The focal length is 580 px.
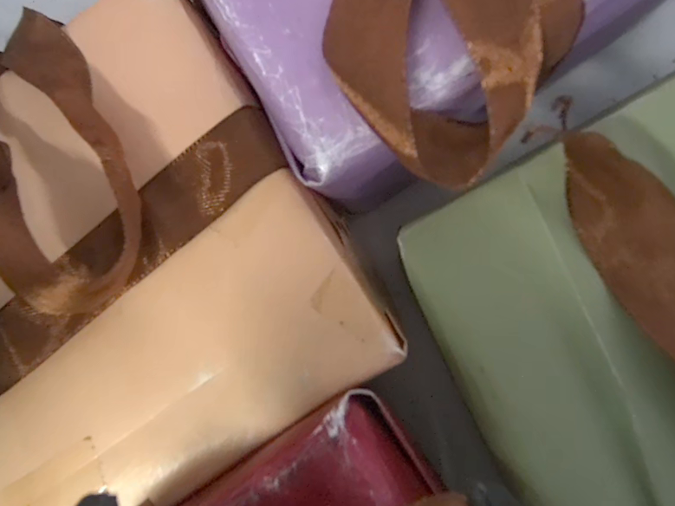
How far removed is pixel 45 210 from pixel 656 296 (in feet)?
0.500

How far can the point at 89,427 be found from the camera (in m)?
0.150

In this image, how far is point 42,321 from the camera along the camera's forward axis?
0.503 ft

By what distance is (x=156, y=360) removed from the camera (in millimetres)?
149

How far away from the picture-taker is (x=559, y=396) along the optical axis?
0.450 ft

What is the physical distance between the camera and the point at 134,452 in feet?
0.485

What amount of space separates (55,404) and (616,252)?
0.466 ft

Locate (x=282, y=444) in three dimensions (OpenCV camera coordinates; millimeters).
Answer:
(-13, 40, 137)

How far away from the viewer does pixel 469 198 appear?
0.145m

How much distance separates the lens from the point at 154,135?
0.506 ft

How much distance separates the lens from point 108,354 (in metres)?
0.150

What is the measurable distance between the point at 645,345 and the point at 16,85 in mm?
175

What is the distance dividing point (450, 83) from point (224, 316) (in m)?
0.076

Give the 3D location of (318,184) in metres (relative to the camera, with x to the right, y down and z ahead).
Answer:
(-0.005, -0.016, 0.139)

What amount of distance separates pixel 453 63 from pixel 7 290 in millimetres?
130

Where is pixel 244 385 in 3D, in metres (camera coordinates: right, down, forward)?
(-0.023, 0.030, 0.146)

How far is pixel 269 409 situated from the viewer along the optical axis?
0.145 meters
